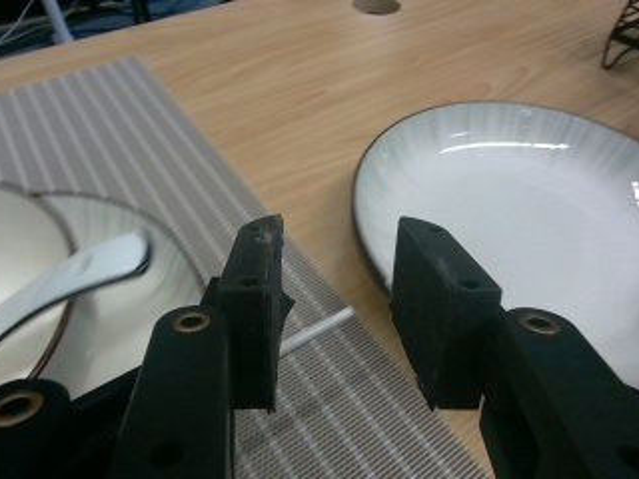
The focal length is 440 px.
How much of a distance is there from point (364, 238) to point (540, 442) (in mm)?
136

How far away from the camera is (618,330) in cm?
19.8

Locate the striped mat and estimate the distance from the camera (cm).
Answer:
[76,128], 29.7 cm

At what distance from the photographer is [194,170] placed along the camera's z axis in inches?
10.73

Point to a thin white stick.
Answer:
[316,330]

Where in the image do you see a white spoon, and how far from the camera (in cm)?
[16, 308], 12.9 cm

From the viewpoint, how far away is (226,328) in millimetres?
70

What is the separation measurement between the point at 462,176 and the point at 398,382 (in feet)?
0.43

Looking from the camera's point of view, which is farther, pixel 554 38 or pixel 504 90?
pixel 554 38

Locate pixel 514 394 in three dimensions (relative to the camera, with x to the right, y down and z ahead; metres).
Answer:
(0.030, 0.024, 0.068)

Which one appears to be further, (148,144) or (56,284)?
(148,144)

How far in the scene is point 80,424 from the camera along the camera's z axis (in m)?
0.06

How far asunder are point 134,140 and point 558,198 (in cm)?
26.7

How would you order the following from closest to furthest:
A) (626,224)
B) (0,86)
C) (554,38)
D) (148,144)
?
1. (626,224)
2. (148,144)
3. (0,86)
4. (554,38)

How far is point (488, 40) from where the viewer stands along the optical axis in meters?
0.40

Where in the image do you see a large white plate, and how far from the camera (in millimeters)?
(536, 230), 237 millimeters

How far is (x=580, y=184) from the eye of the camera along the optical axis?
0.833ft

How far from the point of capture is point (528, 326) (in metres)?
0.07

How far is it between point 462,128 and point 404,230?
18.6cm

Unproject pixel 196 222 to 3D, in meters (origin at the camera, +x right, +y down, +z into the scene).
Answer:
(-0.070, -0.010, 0.245)

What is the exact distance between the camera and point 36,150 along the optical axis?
0.28 m
